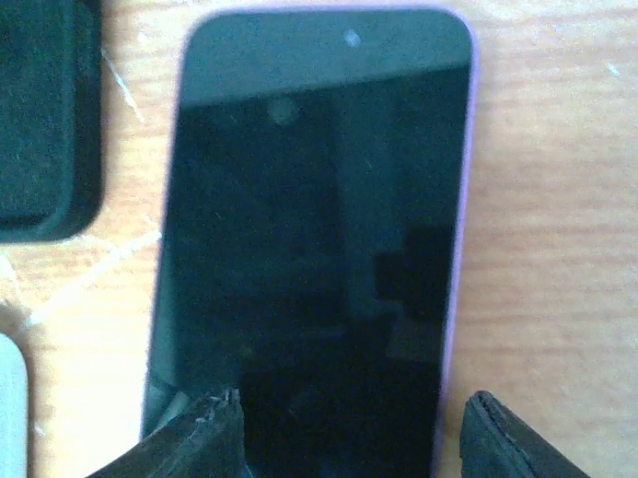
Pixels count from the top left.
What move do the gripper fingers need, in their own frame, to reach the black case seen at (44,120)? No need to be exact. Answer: left 0.08 metres, then up 0.05 metres, then forward 0.05 metres
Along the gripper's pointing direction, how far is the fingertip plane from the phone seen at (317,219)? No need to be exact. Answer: about 0.02 metres
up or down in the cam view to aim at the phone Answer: up
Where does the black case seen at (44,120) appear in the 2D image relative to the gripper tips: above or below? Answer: above
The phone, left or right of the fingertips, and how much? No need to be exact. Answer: left 0.01 metres
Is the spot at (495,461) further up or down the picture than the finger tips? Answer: down
